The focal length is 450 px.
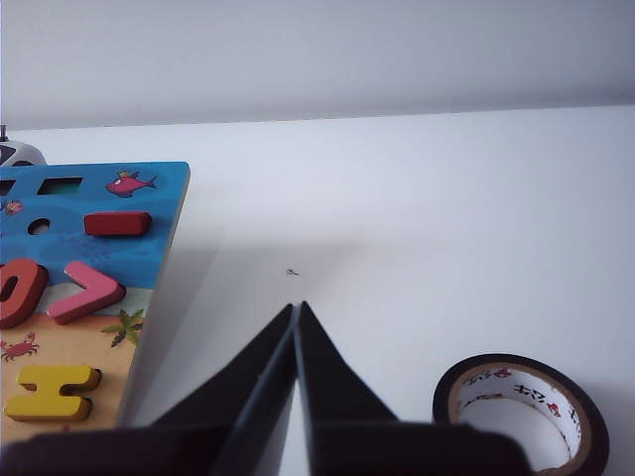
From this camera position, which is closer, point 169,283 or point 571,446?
point 571,446

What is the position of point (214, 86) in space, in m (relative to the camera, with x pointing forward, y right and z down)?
(0.544, -0.130, -0.180)

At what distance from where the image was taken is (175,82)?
0.55 m

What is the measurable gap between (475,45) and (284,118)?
23.2 centimetres

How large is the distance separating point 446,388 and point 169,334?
15.5 cm

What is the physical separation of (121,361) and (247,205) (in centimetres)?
18.3

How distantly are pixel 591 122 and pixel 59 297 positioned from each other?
0.48 metres

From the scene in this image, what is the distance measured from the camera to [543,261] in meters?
0.28

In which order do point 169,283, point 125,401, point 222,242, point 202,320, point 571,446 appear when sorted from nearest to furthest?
point 571,446, point 125,401, point 202,320, point 169,283, point 222,242

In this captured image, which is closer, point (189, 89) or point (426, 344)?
point (426, 344)

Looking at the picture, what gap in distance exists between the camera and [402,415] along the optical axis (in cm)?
20.6

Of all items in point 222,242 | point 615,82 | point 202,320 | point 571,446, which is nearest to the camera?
point 571,446

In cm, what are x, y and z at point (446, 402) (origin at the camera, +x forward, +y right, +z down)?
(18.6, 5.1, 6.8)

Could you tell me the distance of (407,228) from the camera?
32.6 cm

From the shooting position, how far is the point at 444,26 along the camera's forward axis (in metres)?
0.48

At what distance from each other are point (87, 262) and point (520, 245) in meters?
0.27

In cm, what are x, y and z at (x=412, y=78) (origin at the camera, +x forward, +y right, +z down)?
(51.8, 10.2, -18.0)

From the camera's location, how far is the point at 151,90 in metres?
0.55

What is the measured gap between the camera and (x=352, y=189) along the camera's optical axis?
0.38m

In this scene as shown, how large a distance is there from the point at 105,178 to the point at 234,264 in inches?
3.82

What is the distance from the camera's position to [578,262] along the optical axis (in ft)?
0.92

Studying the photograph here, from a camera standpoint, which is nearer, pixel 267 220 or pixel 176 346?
pixel 176 346

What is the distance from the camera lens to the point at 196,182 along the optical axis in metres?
0.42
